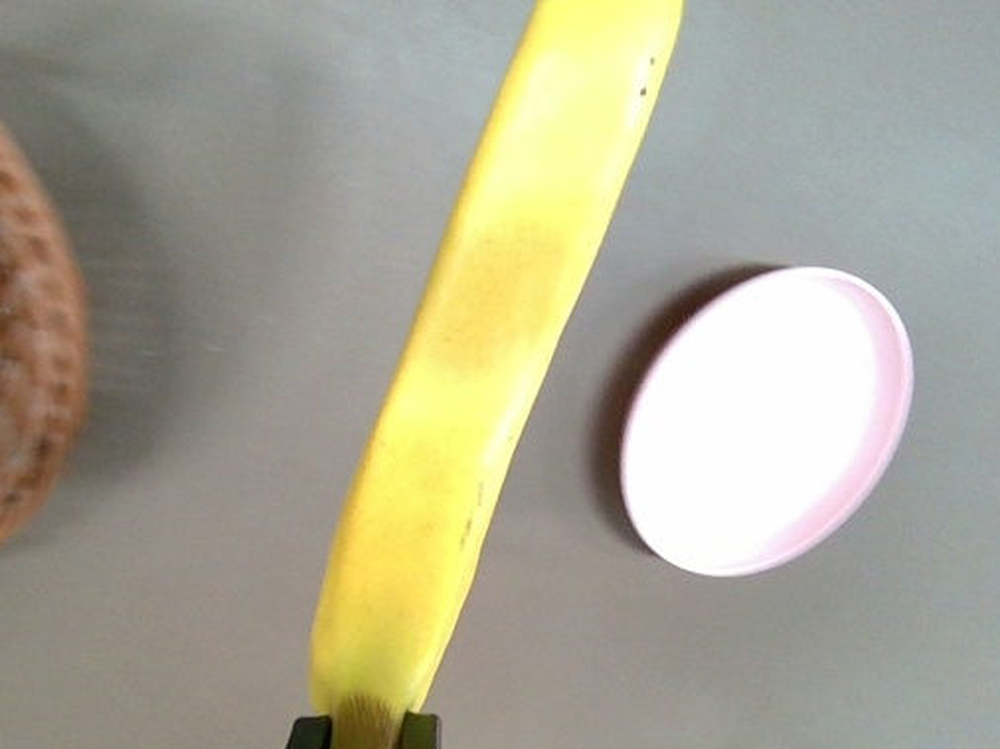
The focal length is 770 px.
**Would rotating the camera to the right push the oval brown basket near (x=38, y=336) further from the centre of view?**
yes

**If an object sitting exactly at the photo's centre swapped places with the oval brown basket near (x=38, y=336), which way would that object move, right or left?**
left

